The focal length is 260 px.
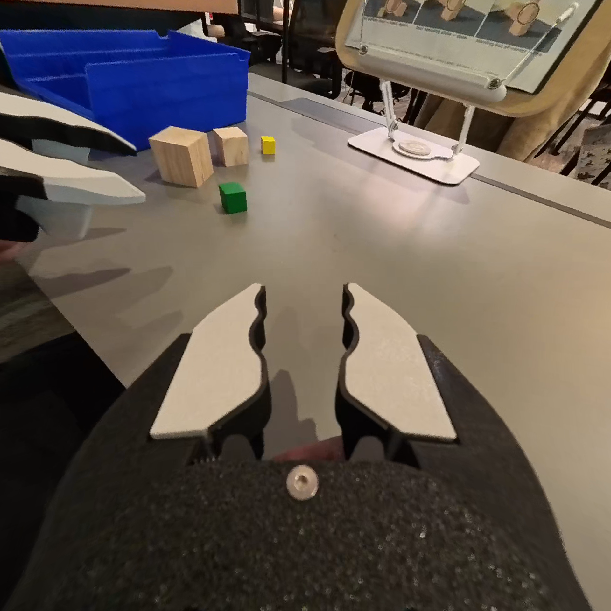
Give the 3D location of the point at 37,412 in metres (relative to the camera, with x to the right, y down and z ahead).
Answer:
(-0.266, 0.106, 0.254)

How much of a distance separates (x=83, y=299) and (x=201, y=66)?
40.2cm

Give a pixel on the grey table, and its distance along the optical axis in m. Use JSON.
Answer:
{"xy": [396, 264], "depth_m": 0.285}

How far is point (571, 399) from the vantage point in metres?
0.201

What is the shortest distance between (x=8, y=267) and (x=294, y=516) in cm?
172.9

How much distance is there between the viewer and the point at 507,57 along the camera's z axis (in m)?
0.313

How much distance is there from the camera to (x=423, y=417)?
0.213 feet

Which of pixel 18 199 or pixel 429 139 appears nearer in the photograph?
pixel 18 199

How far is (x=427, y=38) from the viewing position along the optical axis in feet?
1.144

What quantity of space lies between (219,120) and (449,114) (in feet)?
4.767

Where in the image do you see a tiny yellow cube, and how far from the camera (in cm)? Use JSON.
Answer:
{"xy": [268, 144], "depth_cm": 42.1}

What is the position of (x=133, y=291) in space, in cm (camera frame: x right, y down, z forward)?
(-15.1, -1.2, 22.4)

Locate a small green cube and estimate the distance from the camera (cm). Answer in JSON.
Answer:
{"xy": [233, 197], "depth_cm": 30.0}

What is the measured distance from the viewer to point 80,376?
0.288 meters

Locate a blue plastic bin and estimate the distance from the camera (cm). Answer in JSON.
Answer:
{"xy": [165, 86], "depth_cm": 36.7}

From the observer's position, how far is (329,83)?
1.701 meters

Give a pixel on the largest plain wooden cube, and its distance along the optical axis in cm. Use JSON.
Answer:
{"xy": [181, 161], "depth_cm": 31.8}

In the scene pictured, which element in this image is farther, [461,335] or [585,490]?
[461,335]

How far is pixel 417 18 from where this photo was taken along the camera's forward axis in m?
0.351

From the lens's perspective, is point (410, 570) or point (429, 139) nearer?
point (410, 570)

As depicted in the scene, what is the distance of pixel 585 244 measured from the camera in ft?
1.151

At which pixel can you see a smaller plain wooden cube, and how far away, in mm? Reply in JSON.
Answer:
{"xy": [231, 146], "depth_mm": 373}

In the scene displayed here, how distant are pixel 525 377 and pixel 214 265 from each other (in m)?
0.292
